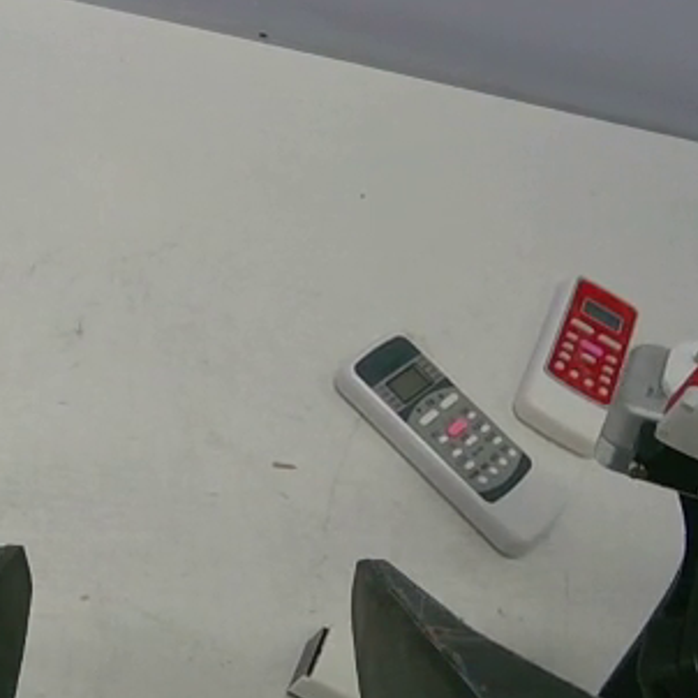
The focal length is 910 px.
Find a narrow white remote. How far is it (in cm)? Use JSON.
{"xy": [507, 495], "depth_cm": 45.9}
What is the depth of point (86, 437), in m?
0.427
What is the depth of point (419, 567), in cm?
44.2
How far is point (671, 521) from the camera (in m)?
0.504
